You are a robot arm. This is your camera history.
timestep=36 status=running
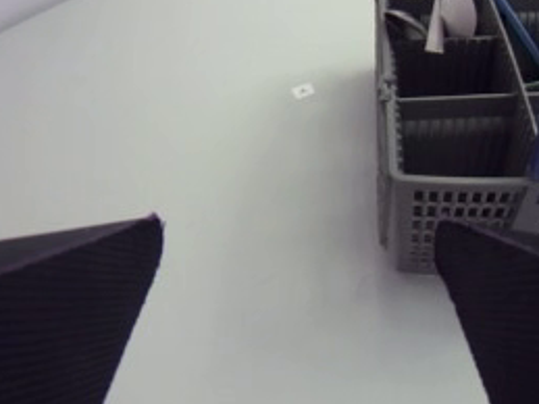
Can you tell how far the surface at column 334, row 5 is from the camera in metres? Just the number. 0.477
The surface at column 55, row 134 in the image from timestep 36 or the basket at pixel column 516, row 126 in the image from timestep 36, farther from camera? surface at column 55, row 134 in the image from timestep 36
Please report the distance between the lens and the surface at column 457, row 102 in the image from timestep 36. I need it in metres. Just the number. 0.235
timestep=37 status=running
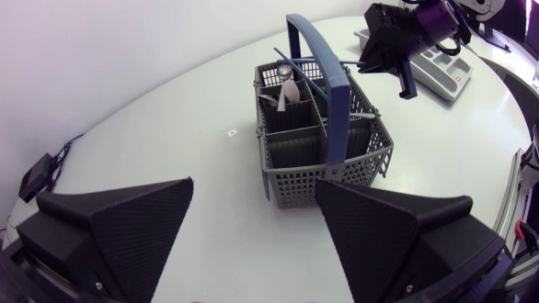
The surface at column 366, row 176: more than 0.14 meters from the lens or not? yes
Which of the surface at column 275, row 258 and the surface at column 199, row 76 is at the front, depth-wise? surface at column 275, row 258
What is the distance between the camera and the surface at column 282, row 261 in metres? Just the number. 0.259
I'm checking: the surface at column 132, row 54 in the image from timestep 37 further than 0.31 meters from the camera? yes
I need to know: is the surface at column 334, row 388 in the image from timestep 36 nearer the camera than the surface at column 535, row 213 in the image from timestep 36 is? no
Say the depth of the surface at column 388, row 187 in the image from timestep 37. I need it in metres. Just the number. 0.295
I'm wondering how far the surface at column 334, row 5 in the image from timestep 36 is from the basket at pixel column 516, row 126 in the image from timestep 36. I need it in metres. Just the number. 0.312
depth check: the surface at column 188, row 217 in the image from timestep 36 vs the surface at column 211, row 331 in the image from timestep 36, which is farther surface at column 188, row 217 in the image from timestep 36
